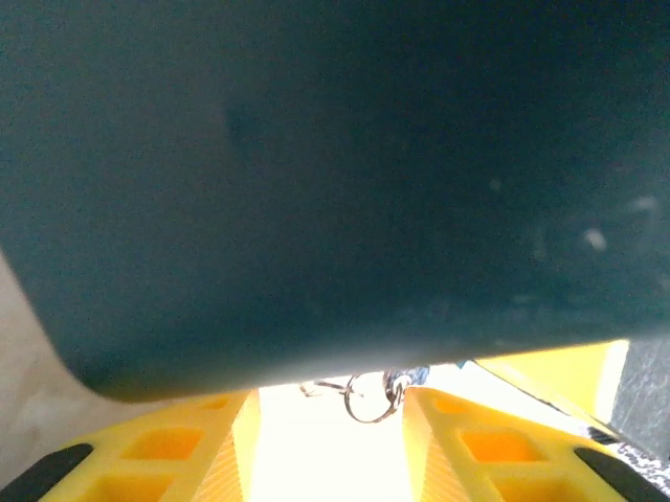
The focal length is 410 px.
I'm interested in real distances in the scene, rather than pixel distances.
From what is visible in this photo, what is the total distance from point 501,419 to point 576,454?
0.013 meters

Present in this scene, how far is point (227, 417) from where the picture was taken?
0.241 ft

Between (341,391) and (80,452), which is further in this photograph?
(341,391)

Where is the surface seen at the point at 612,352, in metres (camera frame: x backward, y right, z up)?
(-0.091, 0.063, -0.022)

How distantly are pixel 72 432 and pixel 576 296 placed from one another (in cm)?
10.4

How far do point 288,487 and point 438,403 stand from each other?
0.063 meters

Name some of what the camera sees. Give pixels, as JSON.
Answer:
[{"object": "thin key ring", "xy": [369, 402]}, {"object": "small grey key", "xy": [316, 388]}]

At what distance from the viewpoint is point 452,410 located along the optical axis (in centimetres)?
7.7

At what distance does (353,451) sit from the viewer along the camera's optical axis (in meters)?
0.145

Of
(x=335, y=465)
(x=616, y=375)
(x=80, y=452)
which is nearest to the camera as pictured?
(x=80, y=452)

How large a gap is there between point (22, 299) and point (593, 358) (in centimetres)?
11.5

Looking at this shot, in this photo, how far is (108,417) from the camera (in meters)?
0.082

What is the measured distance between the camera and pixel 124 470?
59mm

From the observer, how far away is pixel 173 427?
72 mm

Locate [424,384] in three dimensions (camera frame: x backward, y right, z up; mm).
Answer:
(-198, 46, -63)

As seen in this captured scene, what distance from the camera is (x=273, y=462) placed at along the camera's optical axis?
0.377ft

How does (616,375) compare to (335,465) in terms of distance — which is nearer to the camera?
(616,375)

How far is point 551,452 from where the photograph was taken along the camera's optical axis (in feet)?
0.208
